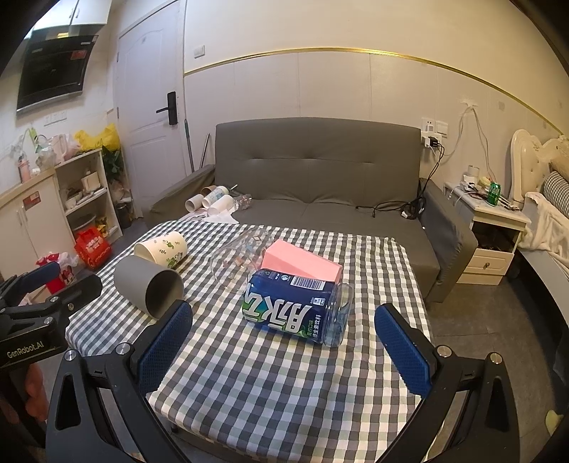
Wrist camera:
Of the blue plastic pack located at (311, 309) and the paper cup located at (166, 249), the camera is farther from the paper cup.
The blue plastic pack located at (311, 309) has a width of 60 millimetres.
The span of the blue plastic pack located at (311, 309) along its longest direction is 107 millimetres.
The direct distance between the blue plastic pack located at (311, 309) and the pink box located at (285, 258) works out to 94 millimetres.
